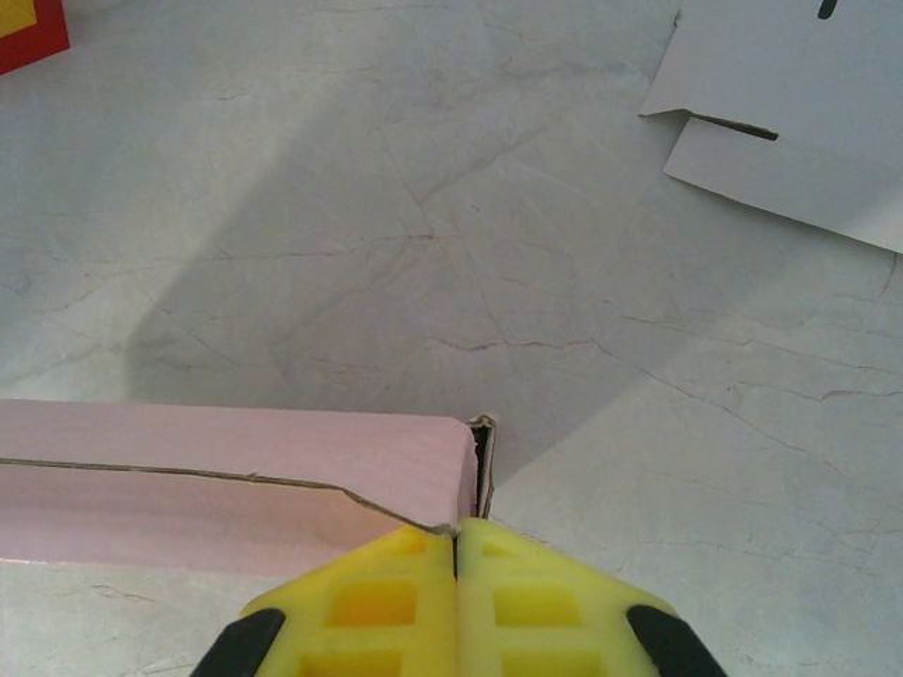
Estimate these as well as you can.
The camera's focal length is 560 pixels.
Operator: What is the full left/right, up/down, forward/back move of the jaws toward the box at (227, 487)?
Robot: 42mm to the left / 3mm up / 11mm forward
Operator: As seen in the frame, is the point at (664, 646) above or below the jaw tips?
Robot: below
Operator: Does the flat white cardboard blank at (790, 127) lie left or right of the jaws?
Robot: right
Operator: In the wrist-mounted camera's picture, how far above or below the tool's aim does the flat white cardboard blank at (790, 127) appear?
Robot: 53mm up
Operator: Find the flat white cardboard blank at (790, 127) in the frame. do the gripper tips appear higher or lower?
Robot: lower
